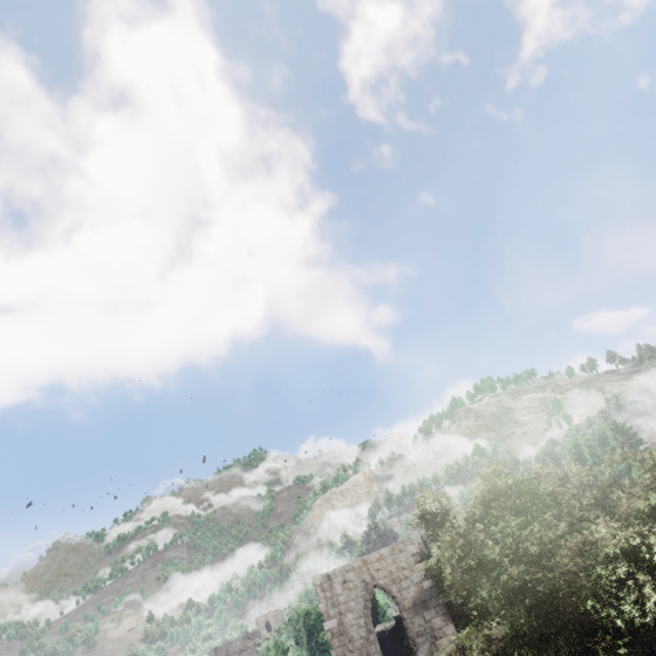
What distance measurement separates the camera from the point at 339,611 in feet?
70.6

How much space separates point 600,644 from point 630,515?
2.38 m

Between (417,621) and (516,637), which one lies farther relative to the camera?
(417,621)

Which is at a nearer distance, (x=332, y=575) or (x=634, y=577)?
(x=634, y=577)

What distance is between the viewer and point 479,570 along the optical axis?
946cm

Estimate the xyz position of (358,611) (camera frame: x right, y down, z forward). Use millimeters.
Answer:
(1652, 14277, 21282)

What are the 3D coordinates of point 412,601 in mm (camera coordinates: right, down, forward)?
(4268, 13623, 20775)

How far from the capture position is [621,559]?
7.56 metres

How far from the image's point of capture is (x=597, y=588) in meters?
7.03

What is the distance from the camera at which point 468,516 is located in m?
21.5

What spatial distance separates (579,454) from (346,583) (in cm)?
3480

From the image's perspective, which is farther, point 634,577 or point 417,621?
point 417,621

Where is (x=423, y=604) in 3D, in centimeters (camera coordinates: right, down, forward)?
(478, 1368, 2059)

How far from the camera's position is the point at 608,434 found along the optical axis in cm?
5267

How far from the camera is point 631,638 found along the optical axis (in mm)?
7280

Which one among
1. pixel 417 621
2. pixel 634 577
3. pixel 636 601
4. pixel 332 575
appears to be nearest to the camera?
pixel 636 601

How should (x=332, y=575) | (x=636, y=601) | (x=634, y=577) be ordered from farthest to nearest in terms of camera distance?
(x=332, y=575), (x=634, y=577), (x=636, y=601)

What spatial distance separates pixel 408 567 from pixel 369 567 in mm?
2000

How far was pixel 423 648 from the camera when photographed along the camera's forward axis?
1845cm

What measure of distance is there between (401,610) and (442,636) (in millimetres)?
2196

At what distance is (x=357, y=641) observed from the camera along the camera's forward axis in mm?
20689

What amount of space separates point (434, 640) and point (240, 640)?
67.7m

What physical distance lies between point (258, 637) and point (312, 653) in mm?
56993
